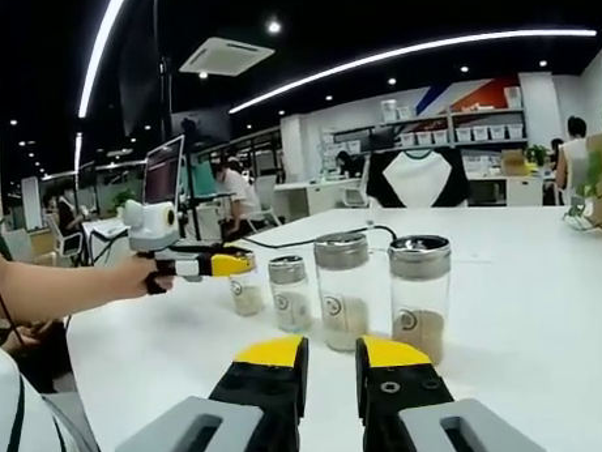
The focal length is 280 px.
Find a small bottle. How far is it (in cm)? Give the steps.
Location: (289, 280)
Opposite edges: (273, 296), (307, 291)
Apparent span = √((307 − 273)² + (296 − 291)²) = 34 px
True span ≈ 4.1 cm
Depth = focal length × true span / apparent span = 280 × 4.1 / 34 = 33.8 cm
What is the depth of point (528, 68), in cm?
345.4
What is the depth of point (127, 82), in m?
0.807
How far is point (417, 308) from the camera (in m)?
0.211
